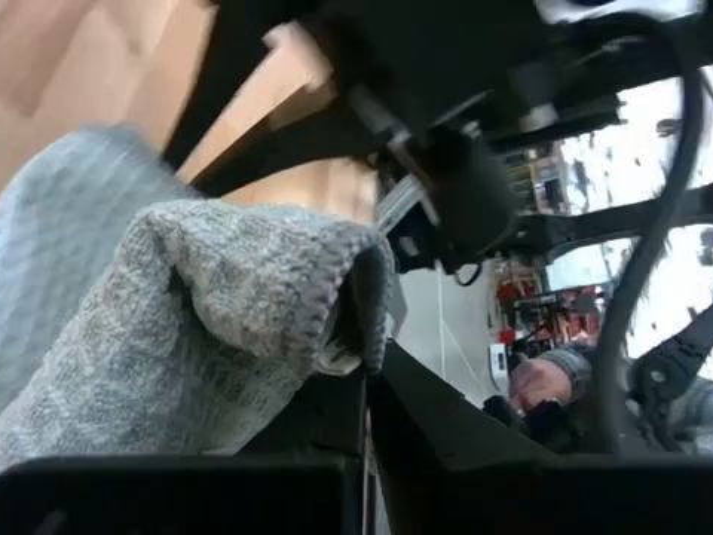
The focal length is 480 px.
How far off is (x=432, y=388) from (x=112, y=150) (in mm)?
138

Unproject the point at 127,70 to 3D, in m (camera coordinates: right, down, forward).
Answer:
(-0.103, -0.088, 0.208)

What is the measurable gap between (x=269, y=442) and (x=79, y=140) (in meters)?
0.138

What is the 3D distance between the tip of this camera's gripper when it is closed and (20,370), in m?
0.098

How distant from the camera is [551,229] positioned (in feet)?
2.204

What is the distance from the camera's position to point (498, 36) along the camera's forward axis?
0.332 ft

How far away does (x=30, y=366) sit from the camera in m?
0.130

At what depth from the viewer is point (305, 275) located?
86 mm

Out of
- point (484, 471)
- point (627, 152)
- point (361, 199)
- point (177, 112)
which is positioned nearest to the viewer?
point (484, 471)

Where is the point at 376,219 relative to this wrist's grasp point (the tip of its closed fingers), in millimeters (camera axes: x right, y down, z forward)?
(17, -69, 384)

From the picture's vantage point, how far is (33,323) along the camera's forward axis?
13.3 cm

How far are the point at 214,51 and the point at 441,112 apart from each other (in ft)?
0.254

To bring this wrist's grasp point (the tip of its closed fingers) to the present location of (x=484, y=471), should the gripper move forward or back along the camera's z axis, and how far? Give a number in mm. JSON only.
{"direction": "back", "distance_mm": 62}

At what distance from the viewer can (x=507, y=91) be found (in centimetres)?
10.8

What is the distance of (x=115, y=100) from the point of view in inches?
7.82

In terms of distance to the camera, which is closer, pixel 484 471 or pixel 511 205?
pixel 484 471

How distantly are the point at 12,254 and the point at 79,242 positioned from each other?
19 mm

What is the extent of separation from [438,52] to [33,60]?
0.150 metres

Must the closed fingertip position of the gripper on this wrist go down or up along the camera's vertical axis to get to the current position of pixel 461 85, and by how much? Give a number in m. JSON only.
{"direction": "up", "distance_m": 0.060}

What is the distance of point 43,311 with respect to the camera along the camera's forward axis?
0.447 feet

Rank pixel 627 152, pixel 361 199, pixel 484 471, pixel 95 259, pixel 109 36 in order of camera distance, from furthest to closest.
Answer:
pixel 627 152
pixel 361 199
pixel 109 36
pixel 95 259
pixel 484 471

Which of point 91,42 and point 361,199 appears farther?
point 361,199

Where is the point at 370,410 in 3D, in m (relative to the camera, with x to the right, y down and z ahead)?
(0.002, 0.027, 0.091)

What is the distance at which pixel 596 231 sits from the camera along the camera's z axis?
691 mm

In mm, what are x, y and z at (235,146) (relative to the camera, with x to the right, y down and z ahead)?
(-47, -47, 184)

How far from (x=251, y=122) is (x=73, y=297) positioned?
19.0 centimetres

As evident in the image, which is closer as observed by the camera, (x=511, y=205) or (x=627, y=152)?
(x=511, y=205)
